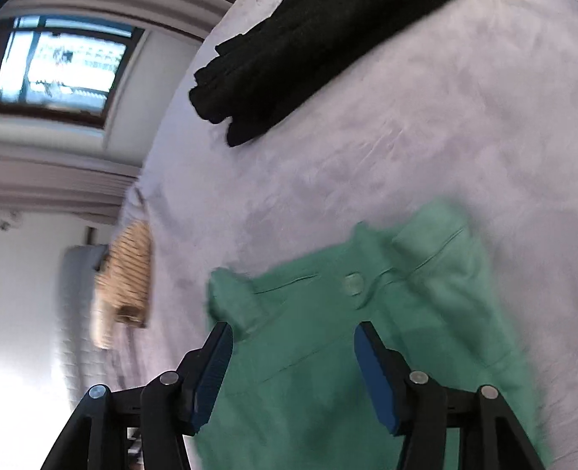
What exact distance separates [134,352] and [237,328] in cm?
87.3

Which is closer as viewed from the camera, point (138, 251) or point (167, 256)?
point (167, 256)

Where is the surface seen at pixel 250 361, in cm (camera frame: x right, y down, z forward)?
(-4.6, 14.8, 27.8)

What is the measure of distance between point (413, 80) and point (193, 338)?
50.8cm

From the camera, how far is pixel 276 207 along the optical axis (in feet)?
0.937

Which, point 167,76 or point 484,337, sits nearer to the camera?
point 484,337

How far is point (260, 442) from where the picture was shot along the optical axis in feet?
0.818

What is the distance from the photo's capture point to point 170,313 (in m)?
0.560

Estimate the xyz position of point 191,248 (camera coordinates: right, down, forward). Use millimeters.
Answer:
(-187, 22, 472)

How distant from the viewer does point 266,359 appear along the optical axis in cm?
25.5

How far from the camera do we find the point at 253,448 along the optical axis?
260 mm

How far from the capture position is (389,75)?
19.7 cm

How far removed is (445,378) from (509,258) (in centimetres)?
8.6

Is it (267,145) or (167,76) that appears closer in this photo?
(267,145)

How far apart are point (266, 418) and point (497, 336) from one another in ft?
0.854

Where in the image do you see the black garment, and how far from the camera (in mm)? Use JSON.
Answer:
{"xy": [307, 46], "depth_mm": 222}

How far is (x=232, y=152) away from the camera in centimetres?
39.8

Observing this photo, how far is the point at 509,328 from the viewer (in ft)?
0.331
